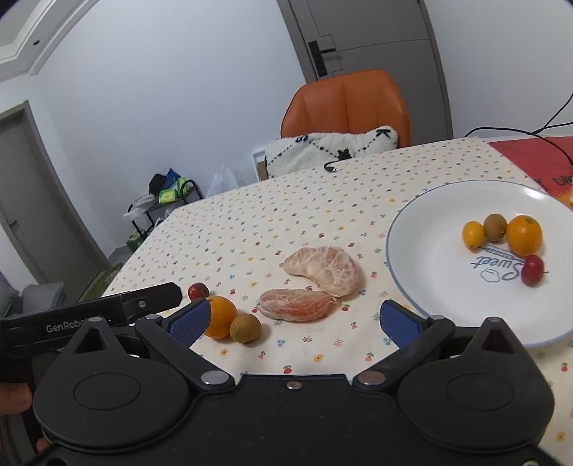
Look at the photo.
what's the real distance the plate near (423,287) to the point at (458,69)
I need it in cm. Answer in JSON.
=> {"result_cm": 155.4}
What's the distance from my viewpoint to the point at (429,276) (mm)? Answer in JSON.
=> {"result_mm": 211}
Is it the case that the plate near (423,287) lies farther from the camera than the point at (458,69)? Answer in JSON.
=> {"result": false}
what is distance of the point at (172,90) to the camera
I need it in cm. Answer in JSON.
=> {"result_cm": 154.3}
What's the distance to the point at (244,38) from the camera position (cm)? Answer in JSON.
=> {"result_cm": 132.7}
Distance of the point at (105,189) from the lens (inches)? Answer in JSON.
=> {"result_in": 81.2}
